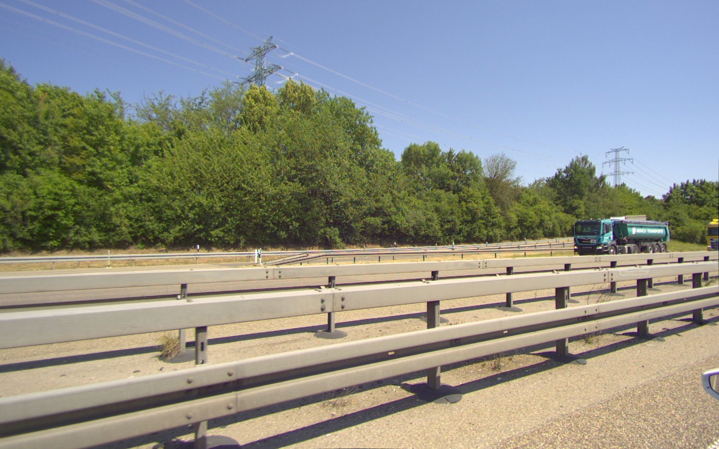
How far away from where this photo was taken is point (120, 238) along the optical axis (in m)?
28.0

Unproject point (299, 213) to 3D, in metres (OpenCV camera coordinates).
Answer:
(-6.15, -1.30, 35.77)

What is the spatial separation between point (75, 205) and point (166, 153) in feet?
22.7

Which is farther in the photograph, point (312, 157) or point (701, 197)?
point (701, 197)

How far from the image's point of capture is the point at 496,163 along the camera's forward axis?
61053mm

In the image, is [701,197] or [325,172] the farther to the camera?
[701,197]

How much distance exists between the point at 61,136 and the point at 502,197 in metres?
57.6

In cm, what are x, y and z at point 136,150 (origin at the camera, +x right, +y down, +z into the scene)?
(-1847, -604, 3019)

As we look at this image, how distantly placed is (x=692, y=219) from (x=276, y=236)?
7834 centimetres

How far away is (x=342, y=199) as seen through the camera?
127 ft

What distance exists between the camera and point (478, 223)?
55515mm

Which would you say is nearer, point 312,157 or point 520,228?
point 312,157

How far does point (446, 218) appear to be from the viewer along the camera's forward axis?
51409mm

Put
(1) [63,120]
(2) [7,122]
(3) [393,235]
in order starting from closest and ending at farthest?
(2) [7,122], (1) [63,120], (3) [393,235]

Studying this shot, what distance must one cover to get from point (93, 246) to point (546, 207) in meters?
70.3

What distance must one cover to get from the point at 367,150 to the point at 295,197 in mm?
12246

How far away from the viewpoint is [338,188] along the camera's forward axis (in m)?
39.8

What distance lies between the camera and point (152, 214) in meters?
29.0

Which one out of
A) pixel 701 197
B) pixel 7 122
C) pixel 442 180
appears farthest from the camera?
pixel 701 197

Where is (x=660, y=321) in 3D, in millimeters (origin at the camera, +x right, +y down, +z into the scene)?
(5041, 1530, 6236)

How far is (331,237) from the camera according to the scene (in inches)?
1515

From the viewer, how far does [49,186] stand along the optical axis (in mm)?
24478

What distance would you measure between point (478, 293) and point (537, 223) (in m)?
70.3
